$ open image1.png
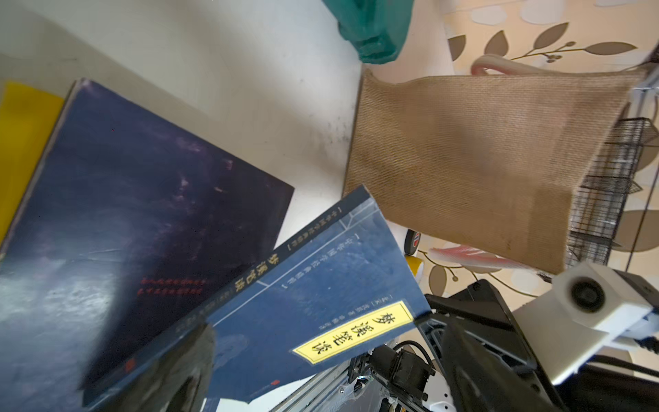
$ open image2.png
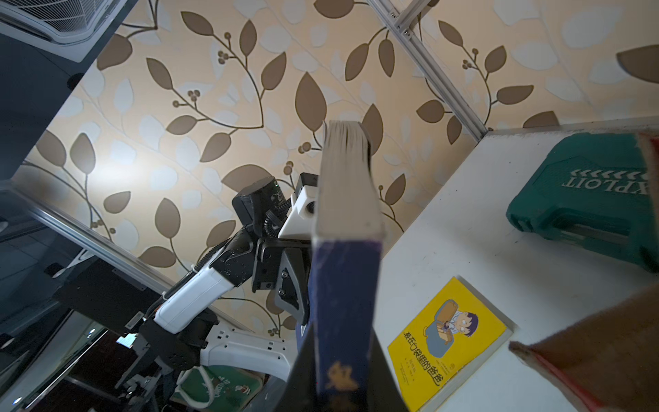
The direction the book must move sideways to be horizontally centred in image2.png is left.
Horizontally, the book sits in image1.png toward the left.
